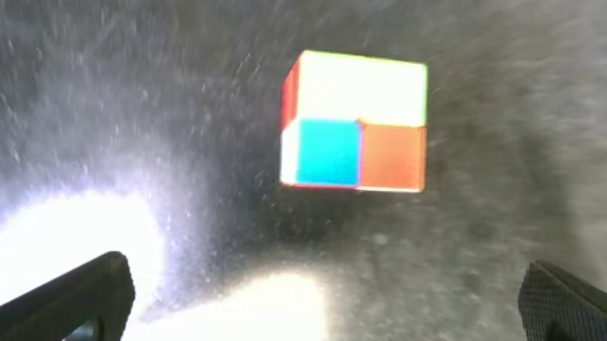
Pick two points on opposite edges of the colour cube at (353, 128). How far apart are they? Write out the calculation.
True size ≈ 5.0 cm
Endpoints: (351, 188), (357, 57)
Size in the image = sqrt((357 - 351)^2 + (188 - 57)^2) = 131 px
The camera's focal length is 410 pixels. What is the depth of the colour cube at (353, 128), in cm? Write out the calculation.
Distance from the camera = focal length * true size / size in the image = 410 * 5.0 / 131 = 15.6 cm
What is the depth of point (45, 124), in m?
0.179
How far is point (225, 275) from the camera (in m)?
0.189
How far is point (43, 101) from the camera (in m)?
0.180
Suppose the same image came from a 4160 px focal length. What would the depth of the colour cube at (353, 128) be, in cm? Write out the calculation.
Distance from the camera = focal length * true size / size in the image = 4160 * 5.0 / 131 = 158.8 cm
